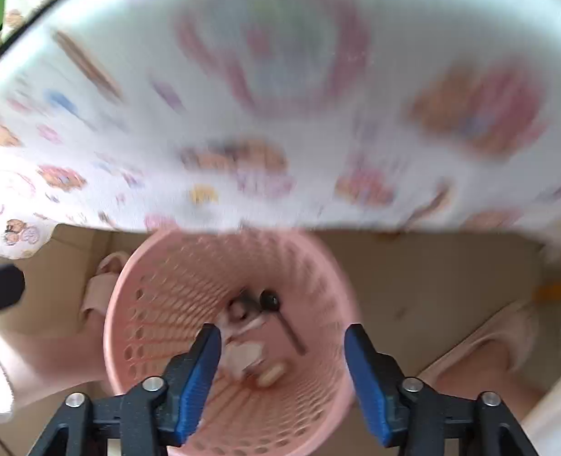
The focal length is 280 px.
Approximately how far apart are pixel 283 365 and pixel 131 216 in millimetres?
339

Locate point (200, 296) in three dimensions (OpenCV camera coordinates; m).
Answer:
(-0.111, 0.093, 0.368)

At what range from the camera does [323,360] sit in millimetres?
318

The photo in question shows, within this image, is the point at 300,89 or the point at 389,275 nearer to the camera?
the point at 300,89

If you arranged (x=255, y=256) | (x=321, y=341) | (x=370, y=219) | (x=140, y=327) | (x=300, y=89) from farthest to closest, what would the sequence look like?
(x=321, y=341)
(x=255, y=256)
(x=140, y=327)
(x=370, y=219)
(x=300, y=89)

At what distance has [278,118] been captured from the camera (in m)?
0.06

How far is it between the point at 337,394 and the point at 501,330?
32.4 centimetres

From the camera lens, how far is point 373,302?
403 mm

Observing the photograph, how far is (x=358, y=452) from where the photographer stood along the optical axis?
33.1 centimetres

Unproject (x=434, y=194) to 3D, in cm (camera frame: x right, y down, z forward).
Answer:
(5.3, -1.3, 8.6)

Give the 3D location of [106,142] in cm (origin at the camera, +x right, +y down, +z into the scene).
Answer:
(-5.5, -2.9, 7.4)

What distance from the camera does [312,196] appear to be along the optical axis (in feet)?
0.38

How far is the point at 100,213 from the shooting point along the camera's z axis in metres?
0.14

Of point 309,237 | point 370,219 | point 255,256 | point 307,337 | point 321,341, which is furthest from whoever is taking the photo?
point 307,337

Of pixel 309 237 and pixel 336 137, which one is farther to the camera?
pixel 309 237

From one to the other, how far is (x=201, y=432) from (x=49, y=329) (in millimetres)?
335

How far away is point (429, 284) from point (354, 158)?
15.78 inches

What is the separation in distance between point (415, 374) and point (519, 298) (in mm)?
247

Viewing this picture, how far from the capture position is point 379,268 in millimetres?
419

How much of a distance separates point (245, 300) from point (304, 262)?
201 mm

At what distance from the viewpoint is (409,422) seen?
0.06 meters

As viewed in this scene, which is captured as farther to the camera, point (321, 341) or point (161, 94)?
point (321, 341)

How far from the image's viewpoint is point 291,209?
0.13m
